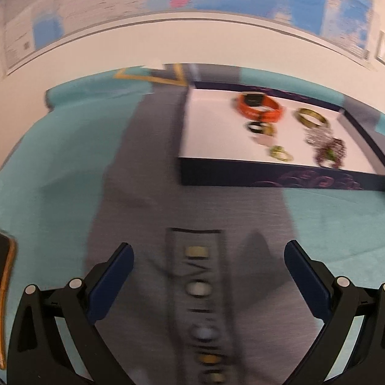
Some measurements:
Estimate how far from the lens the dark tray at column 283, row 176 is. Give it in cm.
Roughly 14.9 centimetres.
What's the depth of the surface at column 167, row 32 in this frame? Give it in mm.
Approximately 246 millimetres.
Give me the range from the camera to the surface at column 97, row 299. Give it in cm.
The surface at column 97, row 299 sits about 6.5 centimetres away.
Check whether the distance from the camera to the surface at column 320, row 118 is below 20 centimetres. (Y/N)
N.
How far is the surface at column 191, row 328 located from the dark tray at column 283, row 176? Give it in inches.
I get 5.4 inches.
